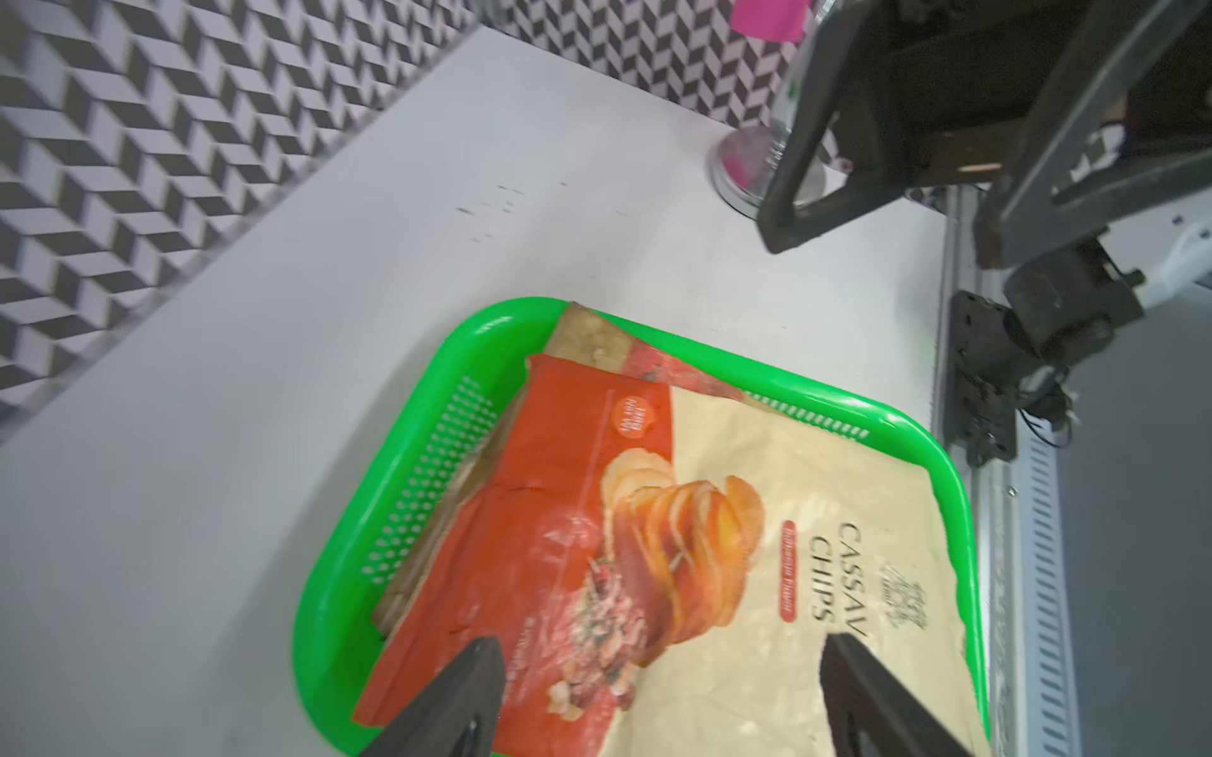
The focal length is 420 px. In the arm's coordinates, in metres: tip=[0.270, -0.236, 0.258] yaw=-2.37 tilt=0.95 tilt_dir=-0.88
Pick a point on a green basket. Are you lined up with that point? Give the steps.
Green basket: pixel (819, 387)
Where the gripper would land if lowered straight down: (601, 630)
Error right in the image ≈ 0.154 m
Error up in the image ≈ 0.144 m
Image right, in the arm's axes = (cos(yaw), sin(yaw)) = (cos(-2.37), sin(-2.37)) = (-0.717, -0.697)
Image up, in the arm's axes = (-sin(yaw), cos(yaw)) = (0.697, -0.717)
Move = error right * image right + error up * image up = 0.154 * (-0.717, -0.697) + 0.144 * (0.697, -0.717) = (-0.010, -0.211) m
Target = tip + move = (0.270, -0.236) + (-0.010, -0.211) = (0.260, -0.447) m
Length of the move = sqrt((-0.010)^2 + (-0.211)^2) = 0.211 m
Lined up (within 0.02 m)? 0.211 >= 0.02, so no
